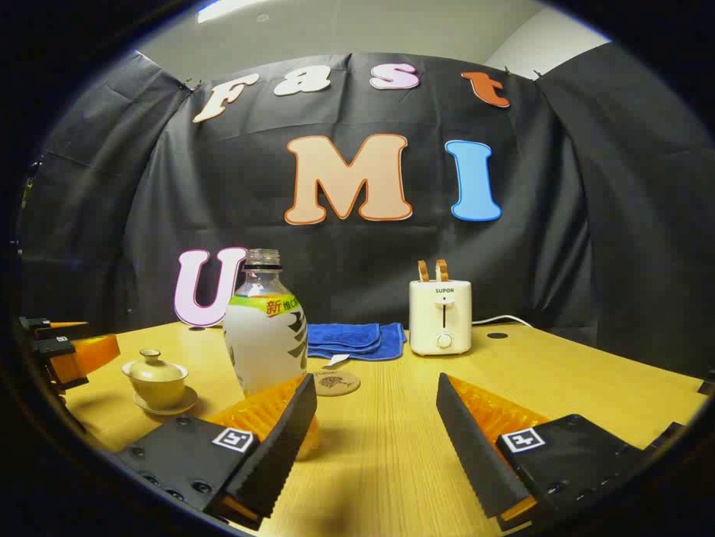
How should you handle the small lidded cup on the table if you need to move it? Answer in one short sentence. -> Lift it gently by its saucer and keep it level so the lid doesn't slide off.
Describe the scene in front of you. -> A light wooden table stands before a black cloth backdrop decorated with colourful letters. On the table are a lidded cup on a saucer, a bottle with a patterned label, a round coaster, a blue cloth and a white toaster with two slices sticking out. Your gripper's black and orange fingers reach in from the bottom of the view.
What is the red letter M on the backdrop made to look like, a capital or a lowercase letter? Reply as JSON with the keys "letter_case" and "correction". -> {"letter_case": "capital", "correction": "The M is not red; it is peach-coloured with an orange edge."}
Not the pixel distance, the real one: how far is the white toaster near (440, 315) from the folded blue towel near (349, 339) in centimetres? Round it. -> 21
